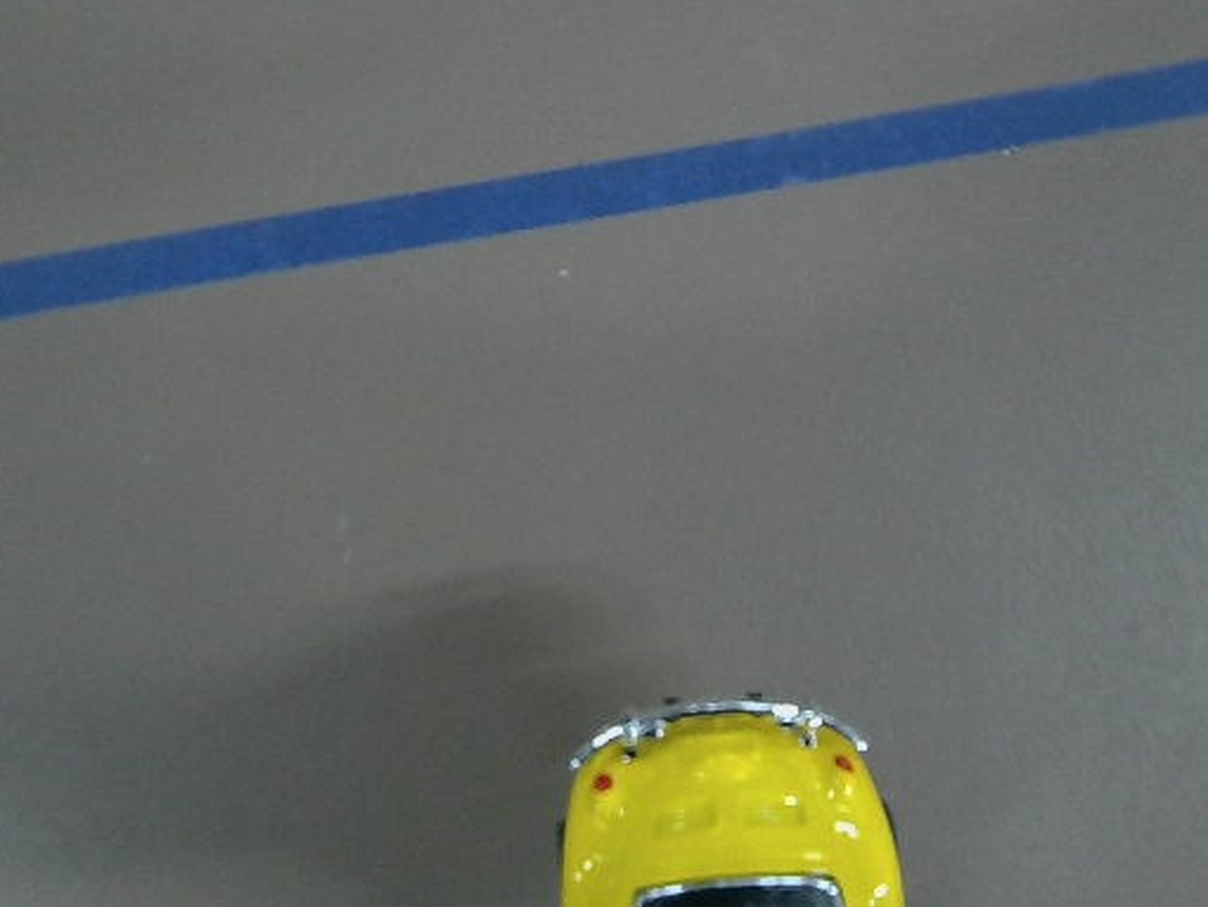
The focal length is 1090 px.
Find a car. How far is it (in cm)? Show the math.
Pixel: (733, 889)
Edge pixels: (562, 875), (898, 875)
Size in the image = 898 − 562 = 336 px
Real size ≈ 4.1 cm
Distance = focal length × real size / size in the image = 1090 × 4.1 / 336 = 13.3 cm
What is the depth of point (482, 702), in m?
0.202
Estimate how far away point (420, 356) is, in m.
0.200
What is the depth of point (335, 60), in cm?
19.8
